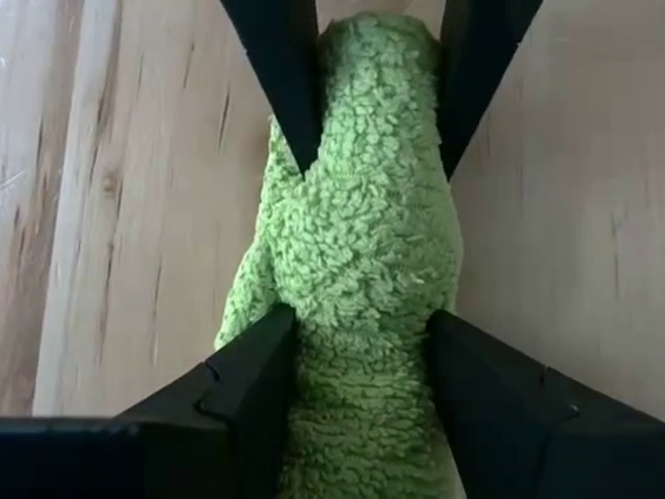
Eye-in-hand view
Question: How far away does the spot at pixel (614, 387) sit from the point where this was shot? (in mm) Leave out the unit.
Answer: 107

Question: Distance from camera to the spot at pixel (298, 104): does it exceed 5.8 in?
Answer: No.

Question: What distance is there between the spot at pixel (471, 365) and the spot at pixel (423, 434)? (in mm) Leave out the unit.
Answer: 20

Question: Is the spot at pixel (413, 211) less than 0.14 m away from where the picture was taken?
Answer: Yes.

